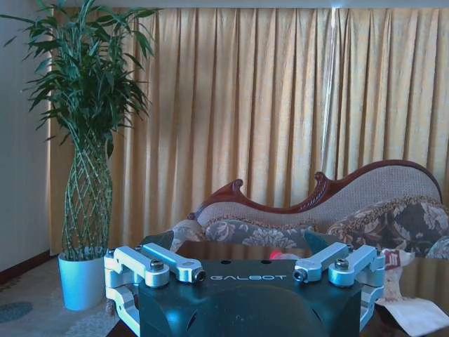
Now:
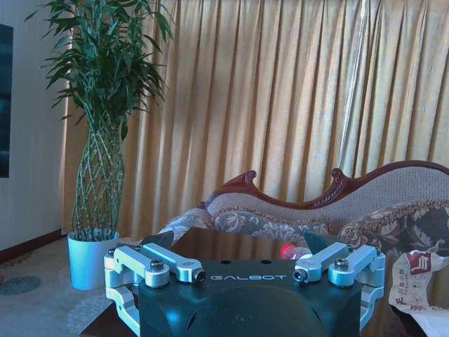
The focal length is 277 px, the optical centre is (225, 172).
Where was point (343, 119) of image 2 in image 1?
[322, 124]
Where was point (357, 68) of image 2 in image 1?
[332, 75]
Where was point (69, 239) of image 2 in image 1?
[60, 259]
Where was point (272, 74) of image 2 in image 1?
[252, 84]
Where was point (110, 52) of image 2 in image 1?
[92, 72]
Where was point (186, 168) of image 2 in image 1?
[173, 180]
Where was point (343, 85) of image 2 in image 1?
[320, 91]
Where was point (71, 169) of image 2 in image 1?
[57, 189]
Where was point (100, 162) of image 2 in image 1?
[88, 180]
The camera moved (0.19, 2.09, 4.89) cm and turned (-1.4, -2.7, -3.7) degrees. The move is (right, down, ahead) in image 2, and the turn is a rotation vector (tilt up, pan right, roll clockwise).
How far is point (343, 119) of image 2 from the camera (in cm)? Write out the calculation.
Match in image 1: (322, 124)
Lens distortion: small
With the camera's turn undone = (322, 124) rotated by (1.4, 2.7, 3.7) degrees = (341, 123)
Shift in y = 123 - 119 = 4 px, too small to triangulate
Depth ≈ 228.1 cm
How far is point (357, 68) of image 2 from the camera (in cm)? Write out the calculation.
Match in image 1: (332, 75)
Lens distortion: small
With the camera's turn undone = (332, 75) rotated by (1.4, 2.7, 3.7) degrees = (355, 73)
Shift in y = 73 - 68 = 5 px, too small to triangulate
Depth ≈ 224.5 cm
